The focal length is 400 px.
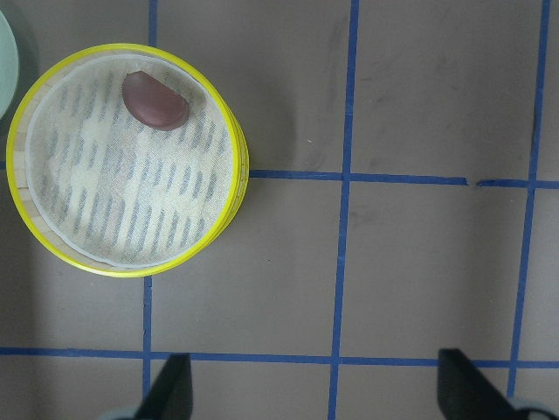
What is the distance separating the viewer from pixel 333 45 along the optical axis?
49.0 cm

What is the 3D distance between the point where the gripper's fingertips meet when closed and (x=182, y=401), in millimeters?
52

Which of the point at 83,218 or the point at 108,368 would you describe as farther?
the point at 108,368

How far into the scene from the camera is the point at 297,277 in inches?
20.36

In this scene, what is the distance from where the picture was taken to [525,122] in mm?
503

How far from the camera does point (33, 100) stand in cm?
37.7

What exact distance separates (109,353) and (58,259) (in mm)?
137

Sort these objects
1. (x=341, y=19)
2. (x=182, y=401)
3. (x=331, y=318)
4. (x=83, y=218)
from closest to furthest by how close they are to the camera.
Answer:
(x=182, y=401) < (x=83, y=218) < (x=341, y=19) < (x=331, y=318)

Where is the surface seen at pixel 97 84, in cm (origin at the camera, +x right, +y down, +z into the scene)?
(-18.8, -12.3, 40.5)

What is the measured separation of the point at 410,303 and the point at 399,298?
0.049 feet

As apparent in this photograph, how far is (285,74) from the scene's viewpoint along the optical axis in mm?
493

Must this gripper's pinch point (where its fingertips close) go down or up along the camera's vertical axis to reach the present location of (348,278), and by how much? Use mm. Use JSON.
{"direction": "down", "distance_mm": 32}

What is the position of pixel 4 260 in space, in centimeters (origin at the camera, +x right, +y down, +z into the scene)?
(-35.4, 6.7, 50.8)

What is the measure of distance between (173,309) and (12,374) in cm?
23.0

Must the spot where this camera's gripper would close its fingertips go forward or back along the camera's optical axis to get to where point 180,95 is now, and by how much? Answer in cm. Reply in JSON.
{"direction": "forward", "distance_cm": 22.3}

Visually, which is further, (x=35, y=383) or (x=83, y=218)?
(x=35, y=383)

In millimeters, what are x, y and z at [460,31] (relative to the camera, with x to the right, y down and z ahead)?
(215, -215, 491)

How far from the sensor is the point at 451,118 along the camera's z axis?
0.501m

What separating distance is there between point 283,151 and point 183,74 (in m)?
0.157

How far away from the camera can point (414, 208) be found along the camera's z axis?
51.1 centimetres

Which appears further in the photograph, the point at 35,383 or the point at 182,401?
the point at 35,383

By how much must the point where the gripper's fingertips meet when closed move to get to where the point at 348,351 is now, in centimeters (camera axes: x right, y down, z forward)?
(7.3, 12.8, 36.8)

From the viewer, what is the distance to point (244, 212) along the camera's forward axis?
0.508 m

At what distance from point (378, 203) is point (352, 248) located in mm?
66

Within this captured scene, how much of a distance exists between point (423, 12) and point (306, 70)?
15.8 cm

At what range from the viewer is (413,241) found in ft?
1.690

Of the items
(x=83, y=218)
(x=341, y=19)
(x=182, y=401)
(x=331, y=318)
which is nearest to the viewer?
(x=182, y=401)
